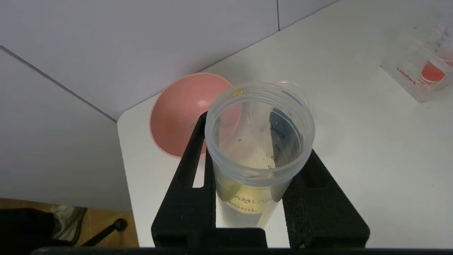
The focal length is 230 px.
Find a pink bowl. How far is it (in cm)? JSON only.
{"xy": [186, 98], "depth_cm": 41.2}
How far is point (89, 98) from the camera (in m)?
0.423
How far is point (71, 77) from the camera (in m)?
0.373
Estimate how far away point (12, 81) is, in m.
0.339
